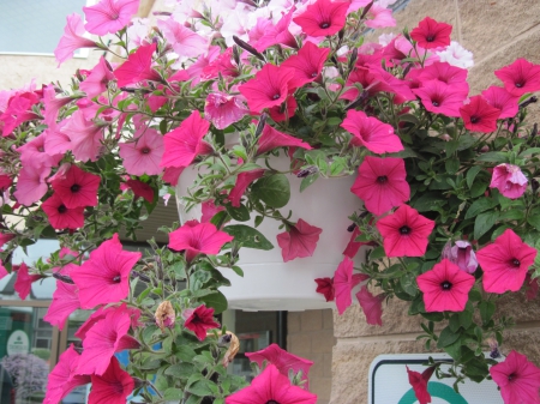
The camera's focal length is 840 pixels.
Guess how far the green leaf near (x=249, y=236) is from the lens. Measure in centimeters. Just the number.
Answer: 108.8
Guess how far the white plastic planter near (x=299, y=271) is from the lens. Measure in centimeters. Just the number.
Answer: 111.6
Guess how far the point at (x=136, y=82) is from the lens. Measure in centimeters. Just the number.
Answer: 110.6
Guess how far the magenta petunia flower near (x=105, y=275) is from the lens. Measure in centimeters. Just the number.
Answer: 97.1
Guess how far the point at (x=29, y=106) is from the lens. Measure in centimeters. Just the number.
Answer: 130.5
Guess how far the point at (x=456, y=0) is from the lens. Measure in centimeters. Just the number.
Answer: 161.3
